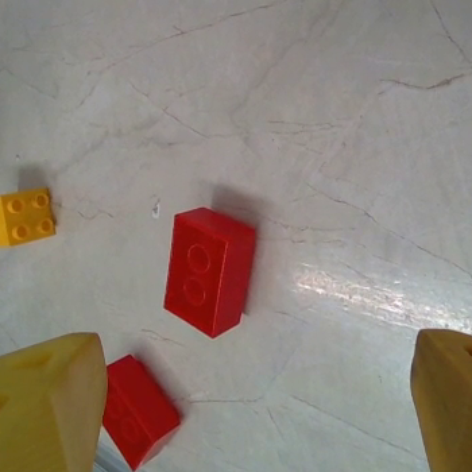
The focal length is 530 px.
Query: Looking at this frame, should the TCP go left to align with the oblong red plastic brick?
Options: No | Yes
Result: Yes
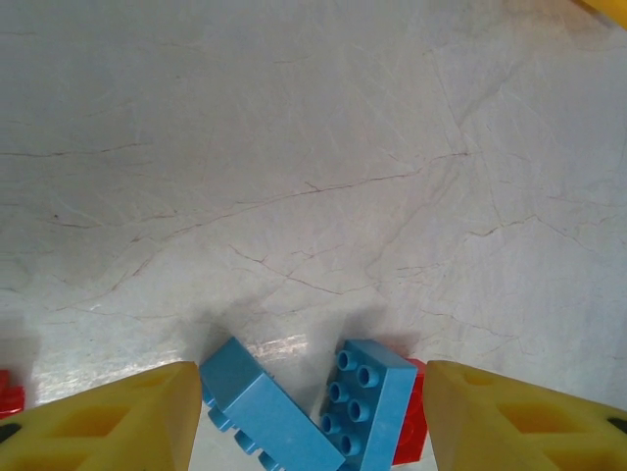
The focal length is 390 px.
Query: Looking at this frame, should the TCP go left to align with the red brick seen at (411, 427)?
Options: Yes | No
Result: No
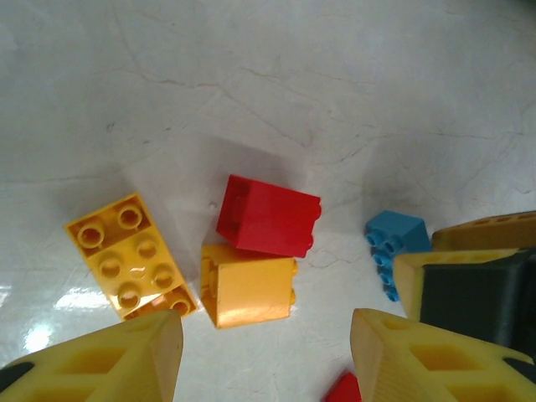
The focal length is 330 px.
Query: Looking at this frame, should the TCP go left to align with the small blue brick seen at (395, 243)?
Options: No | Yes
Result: No
